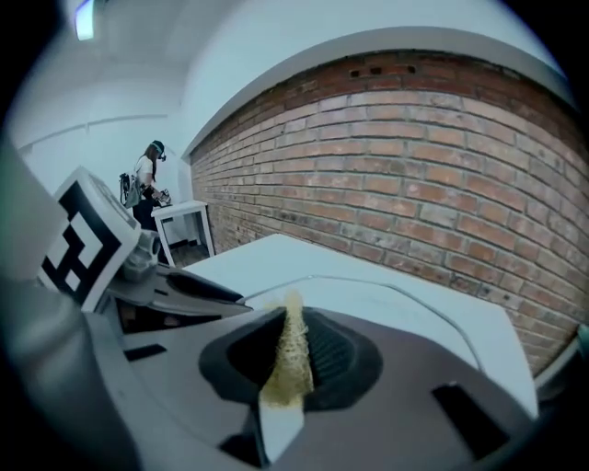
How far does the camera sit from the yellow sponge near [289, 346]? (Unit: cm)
approximately 9.1 cm
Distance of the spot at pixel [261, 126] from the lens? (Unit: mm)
approximately 608 mm
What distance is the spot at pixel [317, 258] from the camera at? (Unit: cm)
approximately 39.7 cm
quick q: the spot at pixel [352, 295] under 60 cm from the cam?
yes
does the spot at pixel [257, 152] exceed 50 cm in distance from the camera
yes
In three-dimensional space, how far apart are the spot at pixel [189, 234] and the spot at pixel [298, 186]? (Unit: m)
approximately 2.231 m
